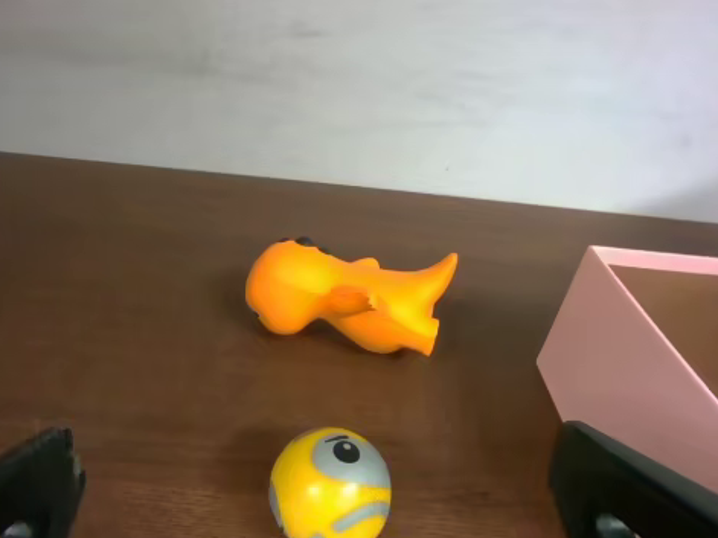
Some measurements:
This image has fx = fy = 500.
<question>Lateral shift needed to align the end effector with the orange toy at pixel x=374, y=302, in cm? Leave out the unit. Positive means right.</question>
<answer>3.4</answer>
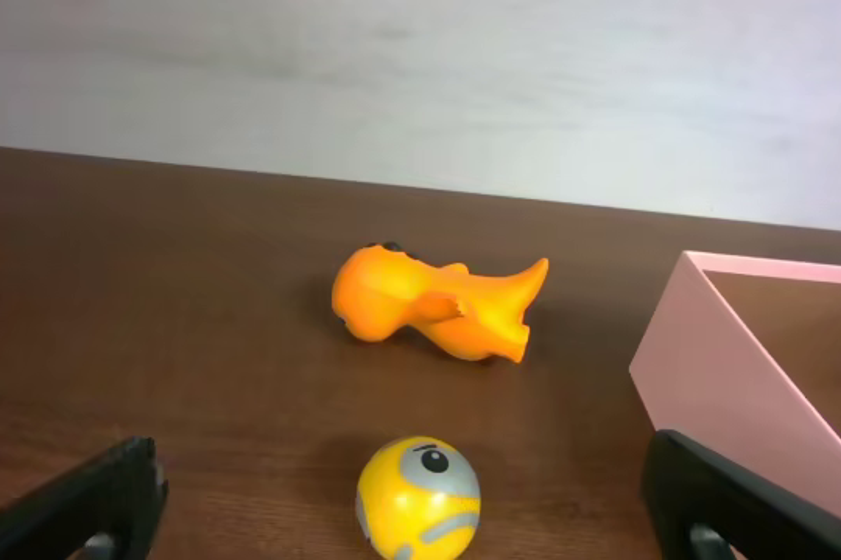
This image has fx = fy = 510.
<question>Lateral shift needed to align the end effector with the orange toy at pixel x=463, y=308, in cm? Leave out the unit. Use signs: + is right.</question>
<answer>3.4</answer>
